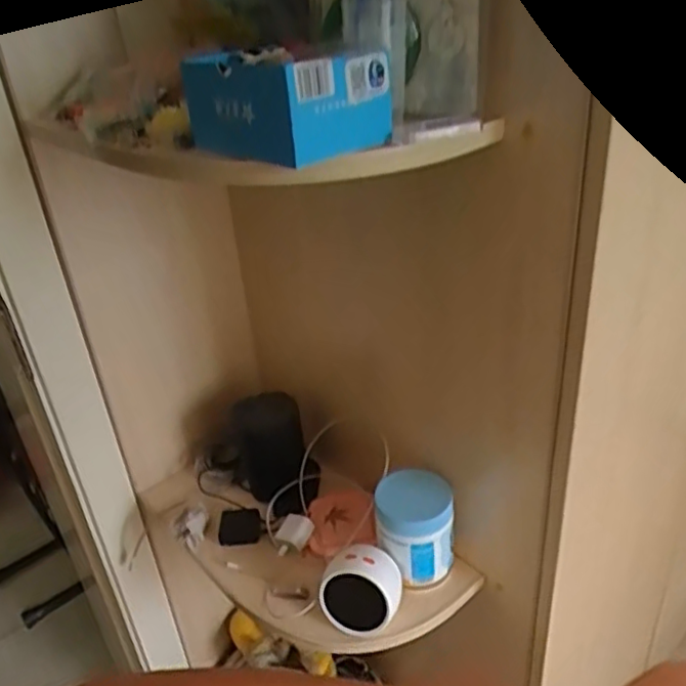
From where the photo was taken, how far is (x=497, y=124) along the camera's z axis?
57.3cm

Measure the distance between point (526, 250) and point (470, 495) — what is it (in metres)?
0.379

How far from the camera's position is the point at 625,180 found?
55.2 cm

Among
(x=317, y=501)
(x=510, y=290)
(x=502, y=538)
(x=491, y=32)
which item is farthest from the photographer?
(x=317, y=501)

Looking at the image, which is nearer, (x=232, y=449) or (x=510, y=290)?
(x=510, y=290)

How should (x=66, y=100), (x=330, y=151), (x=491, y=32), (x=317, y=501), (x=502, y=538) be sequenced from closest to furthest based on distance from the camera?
(x=330, y=151)
(x=491, y=32)
(x=66, y=100)
(x=502, y=538)
(x=317, y=501)

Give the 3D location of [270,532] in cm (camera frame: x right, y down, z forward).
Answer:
(-10.2, 26.7, 91.9)

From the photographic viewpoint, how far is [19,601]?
1875mm

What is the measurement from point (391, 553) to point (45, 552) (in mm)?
1413

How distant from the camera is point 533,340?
26.10 inches

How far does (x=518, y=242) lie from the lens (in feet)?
2.024

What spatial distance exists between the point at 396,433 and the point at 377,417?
3.7 cm

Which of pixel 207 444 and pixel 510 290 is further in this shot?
pixel 207 444

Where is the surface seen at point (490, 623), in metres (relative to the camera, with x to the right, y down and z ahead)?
(0.194, 0.367, 0.856)

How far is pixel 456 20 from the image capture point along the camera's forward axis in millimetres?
547

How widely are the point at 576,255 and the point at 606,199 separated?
0.053 meters

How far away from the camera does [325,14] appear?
0.602m

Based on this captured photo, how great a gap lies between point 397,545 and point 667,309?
0.410m

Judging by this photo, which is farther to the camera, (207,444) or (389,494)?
(207,444)

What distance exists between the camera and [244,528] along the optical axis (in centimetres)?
93.7

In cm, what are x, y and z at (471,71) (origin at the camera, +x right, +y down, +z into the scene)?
(10.9, -23.0, 55.3)

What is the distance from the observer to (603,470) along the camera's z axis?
739 millimetres

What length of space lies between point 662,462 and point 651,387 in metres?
0.185
